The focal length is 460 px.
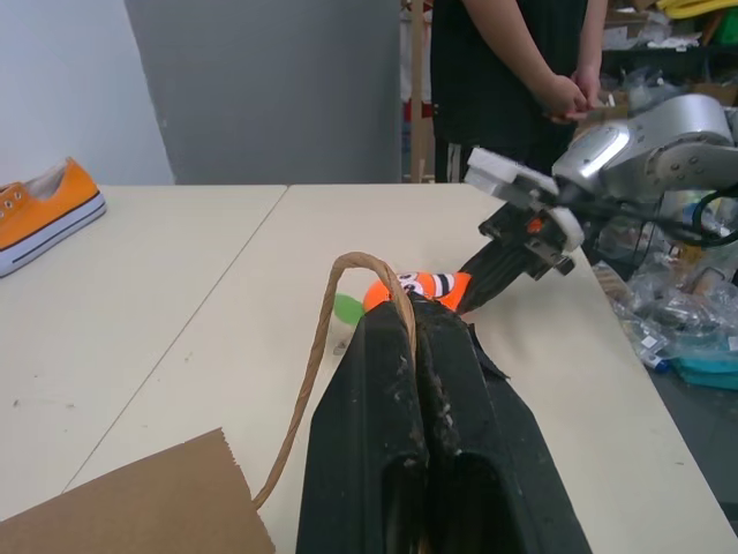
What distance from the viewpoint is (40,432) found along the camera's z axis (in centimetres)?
31.8

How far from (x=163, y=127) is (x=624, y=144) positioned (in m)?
0.896

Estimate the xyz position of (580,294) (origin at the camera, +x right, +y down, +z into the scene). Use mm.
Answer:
(189, 13, 410)

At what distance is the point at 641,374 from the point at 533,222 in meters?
0.138

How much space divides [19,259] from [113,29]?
1.709ft

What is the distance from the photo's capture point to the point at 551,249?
34.2 cm

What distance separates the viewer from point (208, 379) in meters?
0.354

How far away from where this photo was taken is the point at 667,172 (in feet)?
1.035

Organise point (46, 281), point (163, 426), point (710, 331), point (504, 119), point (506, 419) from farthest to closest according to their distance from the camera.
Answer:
point (710, 331)
point (504, 119)
point (46, 281)
point (163, 426)
point (506, 419)

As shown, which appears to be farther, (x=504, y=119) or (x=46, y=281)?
(x=504, y=119)

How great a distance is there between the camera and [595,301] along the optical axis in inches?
15.81

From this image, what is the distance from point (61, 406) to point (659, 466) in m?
0.410

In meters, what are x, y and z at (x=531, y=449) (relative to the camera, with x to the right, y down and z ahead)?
(0.021, 0.023, 0.061)

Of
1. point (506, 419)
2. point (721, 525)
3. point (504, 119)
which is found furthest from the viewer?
point (504, 119)

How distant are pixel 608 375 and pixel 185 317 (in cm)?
36.1

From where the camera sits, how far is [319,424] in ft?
0.217

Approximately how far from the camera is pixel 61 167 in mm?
609

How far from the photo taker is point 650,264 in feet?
4.627

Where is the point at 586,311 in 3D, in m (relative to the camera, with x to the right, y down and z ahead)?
(0.185, 0.027, 0.392)

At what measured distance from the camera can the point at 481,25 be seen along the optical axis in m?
0.835

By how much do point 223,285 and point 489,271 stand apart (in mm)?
266

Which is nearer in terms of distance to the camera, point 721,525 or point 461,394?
point 461,394

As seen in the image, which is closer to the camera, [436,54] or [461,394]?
[461,394]
